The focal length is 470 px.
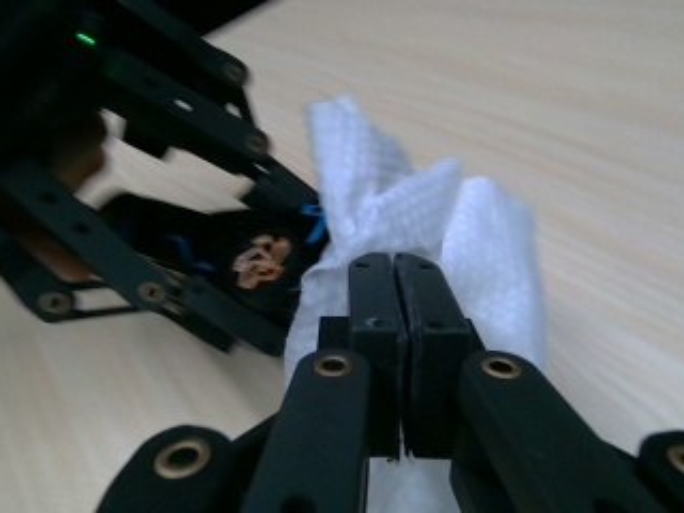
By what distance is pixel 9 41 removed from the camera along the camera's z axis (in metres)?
0.109

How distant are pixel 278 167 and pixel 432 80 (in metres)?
0.207

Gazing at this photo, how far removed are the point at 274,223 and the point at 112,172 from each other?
246 mm

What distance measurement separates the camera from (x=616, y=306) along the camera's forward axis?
171 mm

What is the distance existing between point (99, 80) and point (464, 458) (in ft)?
0.417

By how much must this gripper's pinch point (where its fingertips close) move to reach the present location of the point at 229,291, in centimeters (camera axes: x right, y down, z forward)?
(-4.2, 0.4, 2.3)

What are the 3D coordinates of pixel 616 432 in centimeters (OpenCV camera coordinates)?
(8.5, 5.5, 14.3)

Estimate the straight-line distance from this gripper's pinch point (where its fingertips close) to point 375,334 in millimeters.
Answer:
40

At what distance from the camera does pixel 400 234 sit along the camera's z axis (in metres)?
0.114

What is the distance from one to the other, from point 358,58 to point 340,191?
284 mm

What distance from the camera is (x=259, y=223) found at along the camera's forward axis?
0.475 feet

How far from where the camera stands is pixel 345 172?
0.386ft

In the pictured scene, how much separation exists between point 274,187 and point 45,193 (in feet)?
0.197

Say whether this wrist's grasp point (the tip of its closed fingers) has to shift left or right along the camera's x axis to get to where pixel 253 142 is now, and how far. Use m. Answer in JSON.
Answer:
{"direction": "left", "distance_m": 0.036}

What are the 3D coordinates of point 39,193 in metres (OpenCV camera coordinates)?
(-0.074, -0.015, 0.113)

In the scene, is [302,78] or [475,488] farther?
[302,78]

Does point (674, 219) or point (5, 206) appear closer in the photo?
point (5, 206)

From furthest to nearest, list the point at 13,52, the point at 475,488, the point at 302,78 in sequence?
the point at 302,78 > the point at 13,52 > the point at 475,488

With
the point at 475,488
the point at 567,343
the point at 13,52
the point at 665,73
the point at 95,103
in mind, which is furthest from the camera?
the point at 665,73

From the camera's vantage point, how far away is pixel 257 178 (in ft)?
0.474

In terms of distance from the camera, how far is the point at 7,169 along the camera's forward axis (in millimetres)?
111

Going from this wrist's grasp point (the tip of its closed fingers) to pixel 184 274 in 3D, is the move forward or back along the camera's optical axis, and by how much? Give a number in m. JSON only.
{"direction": "forward", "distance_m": 0.025}

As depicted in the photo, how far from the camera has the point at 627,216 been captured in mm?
197

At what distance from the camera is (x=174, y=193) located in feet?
0.977

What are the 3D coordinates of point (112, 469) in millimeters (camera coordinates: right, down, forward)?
(-88, 81, 177)

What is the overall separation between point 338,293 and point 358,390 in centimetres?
4.6
